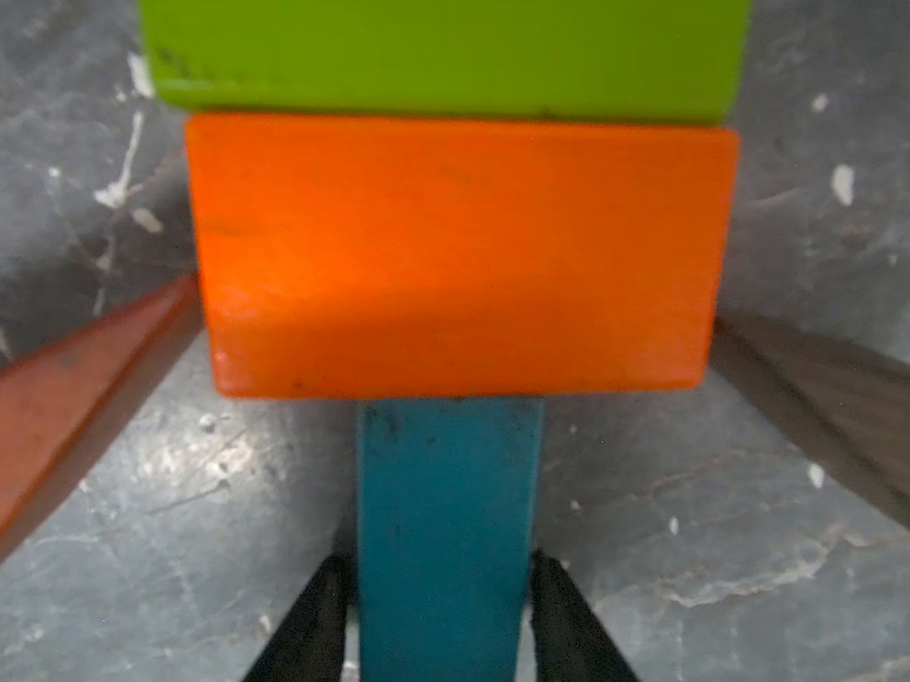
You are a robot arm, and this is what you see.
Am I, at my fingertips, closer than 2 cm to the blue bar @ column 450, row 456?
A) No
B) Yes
A

